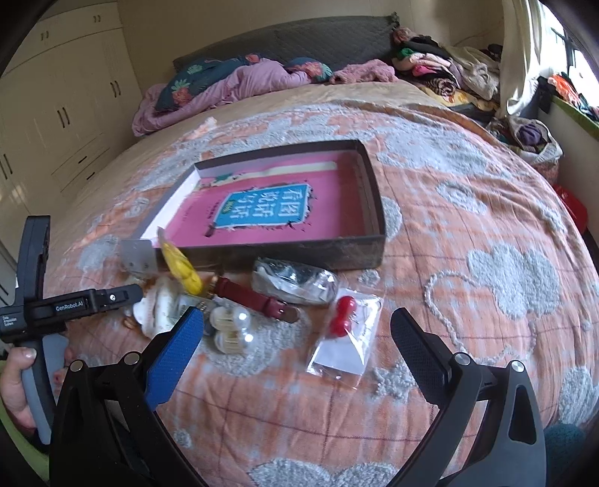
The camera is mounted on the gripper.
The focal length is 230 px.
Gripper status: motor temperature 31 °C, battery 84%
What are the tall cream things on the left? They are cupboards with dark handles.
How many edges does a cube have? 12 edges
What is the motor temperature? 31 °C
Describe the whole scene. A gripper is open over a bed with a patterned orange and white cover. A shallow dark-rimmed box with a pink inside lies on the bed, with several small items in front of it. Clothes and bedding are piled at the far end, and pale cupboards stand on the left.
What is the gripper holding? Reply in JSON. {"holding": null}
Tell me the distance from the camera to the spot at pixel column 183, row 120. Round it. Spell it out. one hundred twenty-seven centimetres
